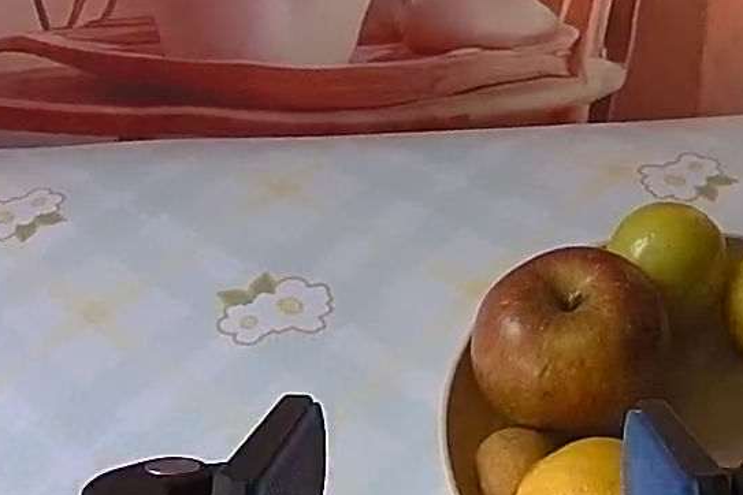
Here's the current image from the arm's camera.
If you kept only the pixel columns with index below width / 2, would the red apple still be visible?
no
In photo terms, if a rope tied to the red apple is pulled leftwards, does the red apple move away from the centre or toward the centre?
toward the centre
